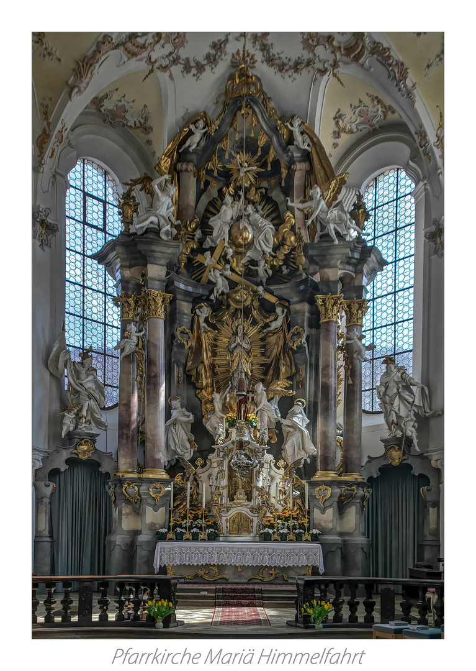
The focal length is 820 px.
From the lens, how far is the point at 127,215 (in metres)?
16.9

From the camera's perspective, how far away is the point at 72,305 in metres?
17.5

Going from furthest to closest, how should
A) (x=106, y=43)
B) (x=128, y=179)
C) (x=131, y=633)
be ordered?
(x=128, y=179) > (x=106, y=43) > (x=131, y=633)

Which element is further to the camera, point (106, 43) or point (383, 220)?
point (383, 220)

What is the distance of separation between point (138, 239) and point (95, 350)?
280cm

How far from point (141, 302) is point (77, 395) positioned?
2338 millimetres

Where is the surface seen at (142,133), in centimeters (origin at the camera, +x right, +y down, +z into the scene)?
(-207, -435, 1778)

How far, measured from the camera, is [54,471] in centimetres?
1587

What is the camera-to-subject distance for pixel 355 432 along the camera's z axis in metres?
16.4

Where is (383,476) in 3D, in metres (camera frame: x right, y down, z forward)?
(2.93, 2.85, 16.58)

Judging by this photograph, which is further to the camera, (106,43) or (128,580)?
(106,43)

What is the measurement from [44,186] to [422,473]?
29.5 feet

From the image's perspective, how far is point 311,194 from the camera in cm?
1709

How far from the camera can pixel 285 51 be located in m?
16.7

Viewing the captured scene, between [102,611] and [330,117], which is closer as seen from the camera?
[102,611]

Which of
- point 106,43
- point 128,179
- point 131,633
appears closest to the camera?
point 131,633

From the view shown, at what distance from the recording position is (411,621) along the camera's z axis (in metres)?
10.9

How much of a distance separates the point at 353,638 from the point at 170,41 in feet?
38.3

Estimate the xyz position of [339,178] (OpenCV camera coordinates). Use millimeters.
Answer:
(2088, -3247, 16969)

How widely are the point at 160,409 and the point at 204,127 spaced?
612cm

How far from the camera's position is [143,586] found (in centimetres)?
1065

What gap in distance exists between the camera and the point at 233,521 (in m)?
15.6

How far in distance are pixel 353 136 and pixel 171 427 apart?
7.41 m
